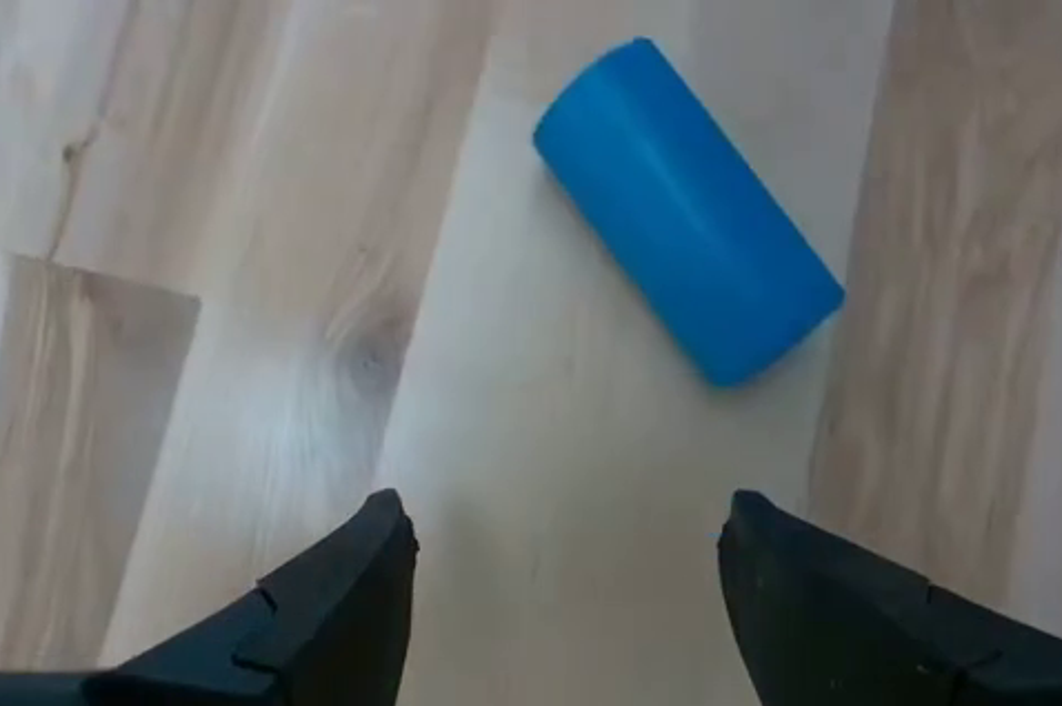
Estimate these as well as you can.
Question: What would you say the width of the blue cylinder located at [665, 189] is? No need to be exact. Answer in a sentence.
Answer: The width across the blue cylinder located at [665, 189] works out to 3 cm.

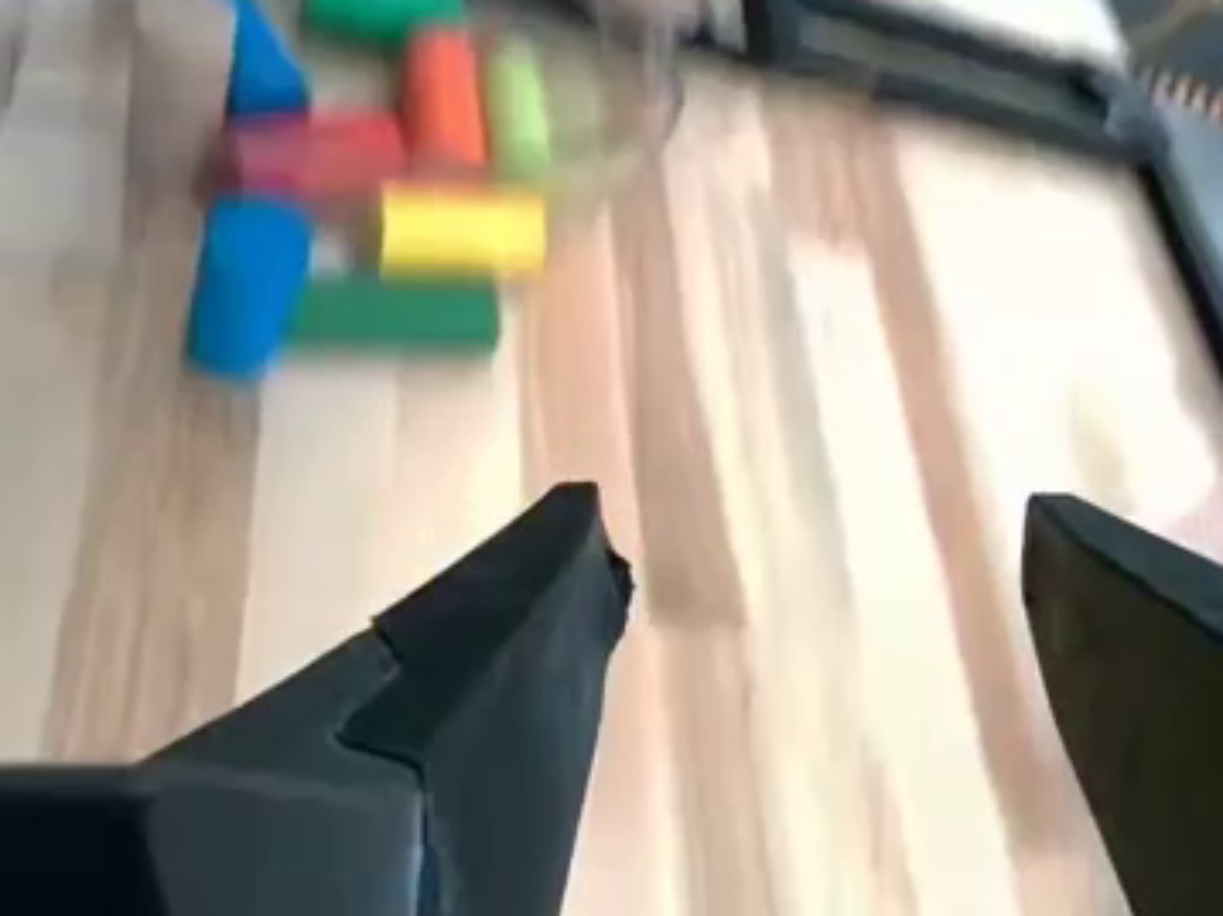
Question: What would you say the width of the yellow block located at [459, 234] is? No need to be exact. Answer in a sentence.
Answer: The width across the yellow block located at [459, 234] works out to 3 cm.

